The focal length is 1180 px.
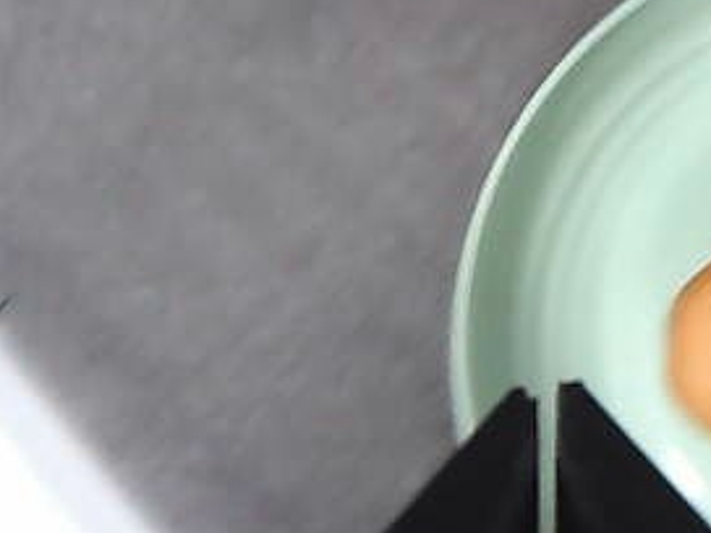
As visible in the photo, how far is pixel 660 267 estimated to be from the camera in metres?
0.303

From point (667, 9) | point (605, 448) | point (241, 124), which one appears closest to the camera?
point (605, 448)

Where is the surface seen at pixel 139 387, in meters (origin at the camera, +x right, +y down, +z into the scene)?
(-0.062, 0.035, 0.369)

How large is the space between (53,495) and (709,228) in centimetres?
20.6

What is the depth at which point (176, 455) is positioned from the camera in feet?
1.176

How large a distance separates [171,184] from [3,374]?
0.077 m

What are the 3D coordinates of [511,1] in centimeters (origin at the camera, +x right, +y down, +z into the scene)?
(4.5, -7.9, 34.3)

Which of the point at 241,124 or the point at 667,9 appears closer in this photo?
the point at 667,9

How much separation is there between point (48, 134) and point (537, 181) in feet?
0.588

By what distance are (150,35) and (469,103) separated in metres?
0.118

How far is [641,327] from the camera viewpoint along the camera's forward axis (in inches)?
11.88

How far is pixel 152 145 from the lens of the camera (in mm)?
388

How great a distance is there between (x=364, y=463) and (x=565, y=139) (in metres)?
0.104

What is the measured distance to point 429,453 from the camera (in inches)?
12.80

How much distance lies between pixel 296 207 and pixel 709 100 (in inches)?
5.02

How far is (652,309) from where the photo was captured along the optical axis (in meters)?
0.302

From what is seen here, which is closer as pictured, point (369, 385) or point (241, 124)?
point (369, 385)

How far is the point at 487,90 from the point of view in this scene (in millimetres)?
341

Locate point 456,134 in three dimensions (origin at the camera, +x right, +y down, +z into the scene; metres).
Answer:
(0.029, -0.038, 0.342)

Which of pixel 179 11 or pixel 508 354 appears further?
pixel 179 11

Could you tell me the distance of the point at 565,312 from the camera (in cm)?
30.9

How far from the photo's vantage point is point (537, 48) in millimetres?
337

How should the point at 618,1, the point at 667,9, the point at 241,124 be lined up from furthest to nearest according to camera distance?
the point at 241,124 > the point at 618,1 > the point at 667,9
